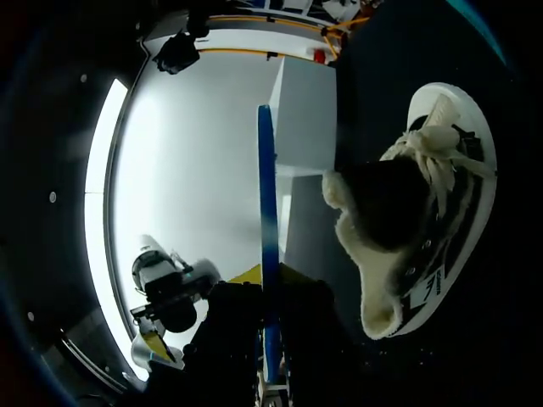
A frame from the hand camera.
Query: Estimate the camera's range to pixel (302, 124). (in meters) Answer in a sentence.
Result: The depth of pixel (302, 124) is 0.36 m.
Query: Could you estimate how far pixel (323, 53) is from the camera in meters? Answer in a sentence.
Result: Seen from the camera, pixel (323, 53) lies at a depth of 1.59 m.
Query: Is the gap between the camera and pixel (240, 235) smaller than 3.5 m?
Result: Yes.
Query: What is the depth value of pixel (243, 117) in meters? Answer in a sentence.
Result: The camera's distance to pixel (243, 117) comes out to 1.53 m.
